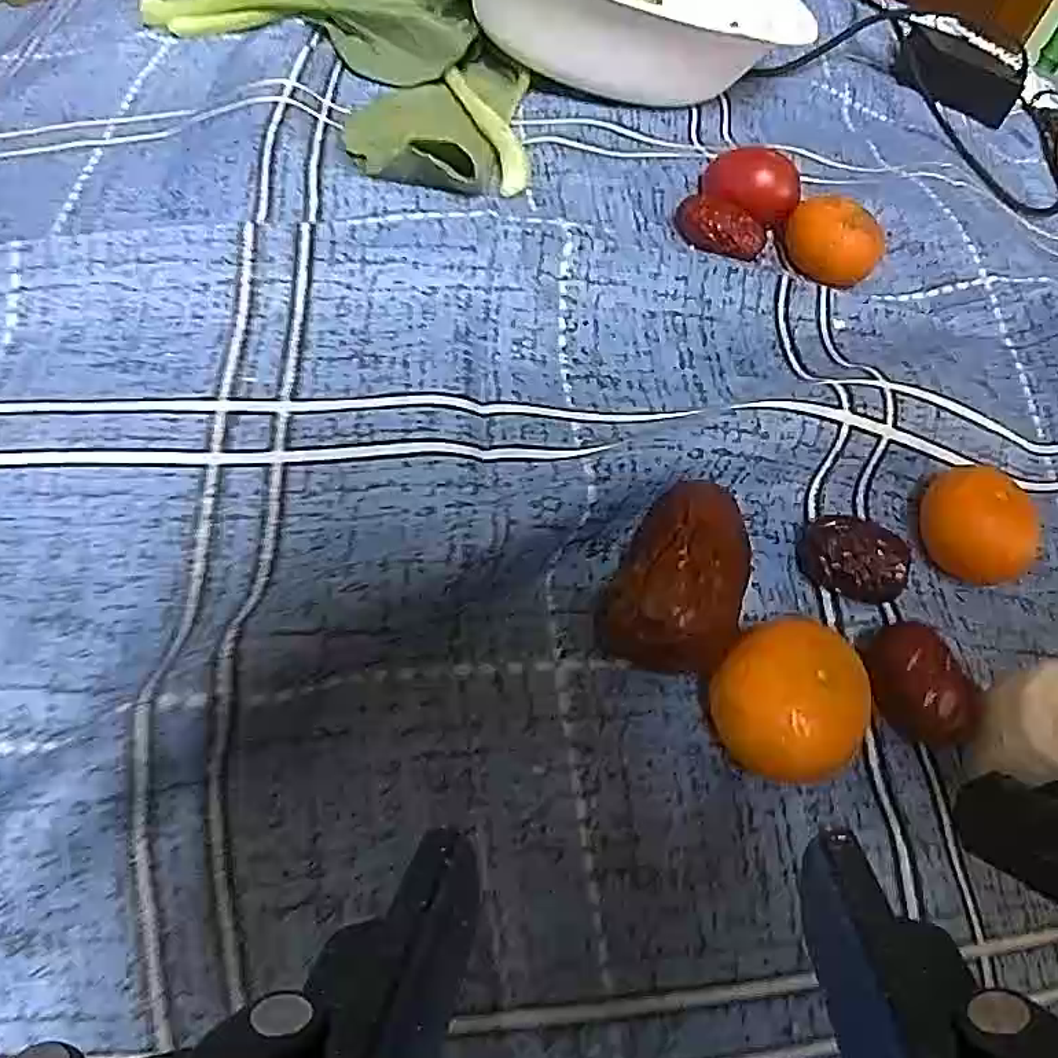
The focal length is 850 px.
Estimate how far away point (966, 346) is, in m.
0.25
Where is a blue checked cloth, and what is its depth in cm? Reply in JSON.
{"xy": [95, 323], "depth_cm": 17.8}
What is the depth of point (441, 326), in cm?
20.5
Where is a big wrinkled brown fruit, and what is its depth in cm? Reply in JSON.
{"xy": [679, 577], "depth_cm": 16.6}
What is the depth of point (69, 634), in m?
0.15
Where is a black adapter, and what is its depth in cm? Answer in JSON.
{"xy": [961, 69], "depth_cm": 36.3}
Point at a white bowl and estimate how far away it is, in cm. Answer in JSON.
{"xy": [645, 14], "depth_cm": 22.1}
